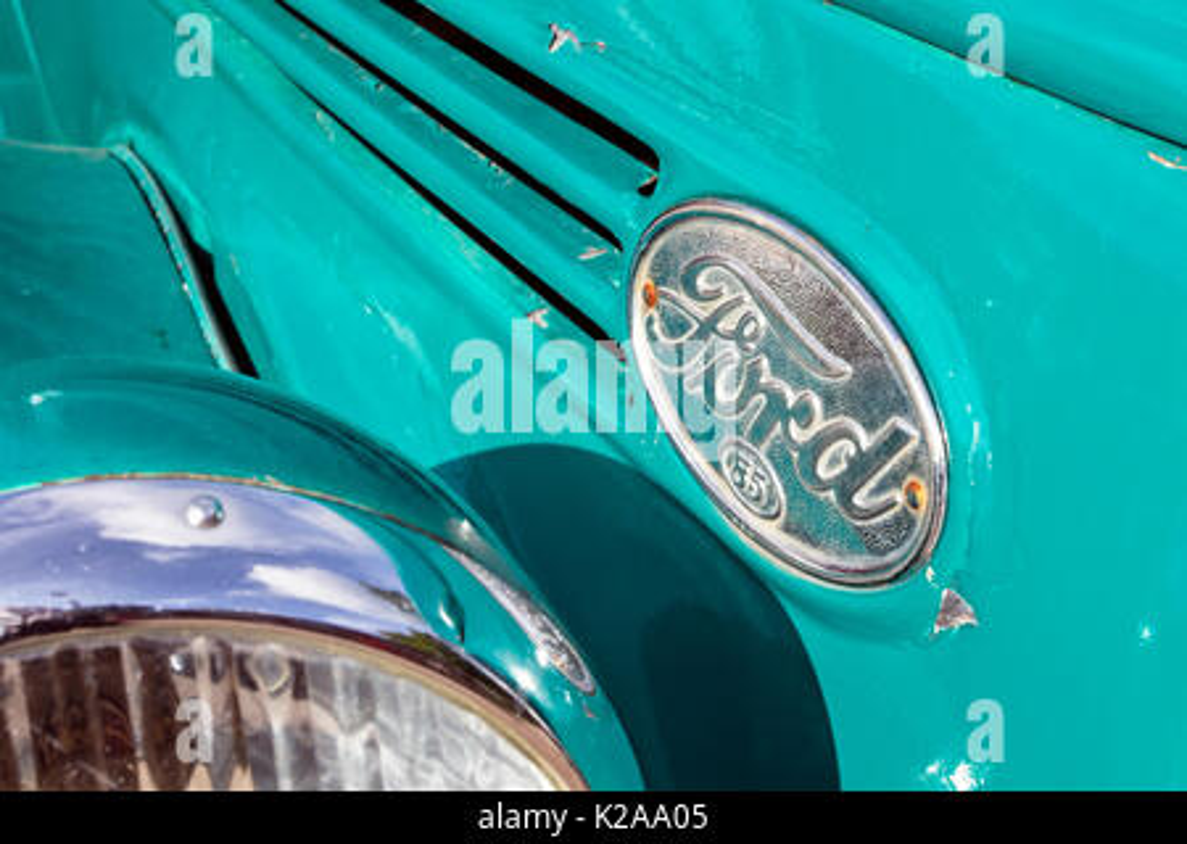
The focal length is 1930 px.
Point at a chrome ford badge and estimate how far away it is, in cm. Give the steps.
Location: (787, 394)
Endpoints: (668, 214), (906, 568)
Span in the image = sqrt((906 - 668)**2 + (568 - 214)**2) = 427 px
Physical span ~ 12.5 cm
Depth = focal length * physical span / span in the image = 1930 * 12.5 / 427 = 56.5 cm
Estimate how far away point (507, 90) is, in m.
0.66
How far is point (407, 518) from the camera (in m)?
0.53
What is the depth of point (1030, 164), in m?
0.51
